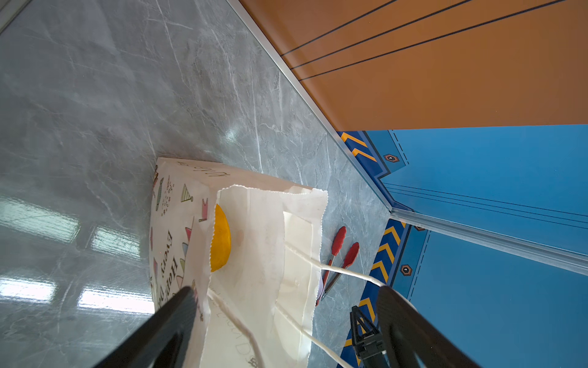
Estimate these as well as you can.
Prompt: Does the hand's line of travel pass the paper bag @ (288,221) at a distance of 1 in or less?
Response: no

Prompt: find the forward offset of the paper bag @ (288,221) from the fingertips along the gripper's axis
Response: 5.2 in

